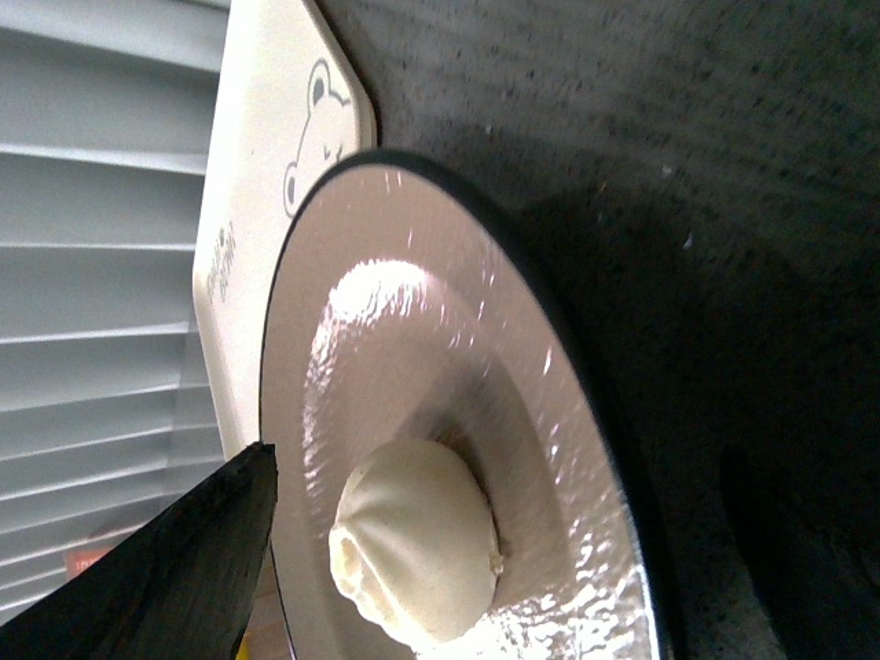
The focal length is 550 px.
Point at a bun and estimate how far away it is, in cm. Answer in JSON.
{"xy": [414, 557], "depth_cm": 14.1}
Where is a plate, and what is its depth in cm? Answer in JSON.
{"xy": [400, 332], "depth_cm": 18.8}
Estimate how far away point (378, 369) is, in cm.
20.7
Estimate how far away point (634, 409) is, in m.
0.143
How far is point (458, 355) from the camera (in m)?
0.165
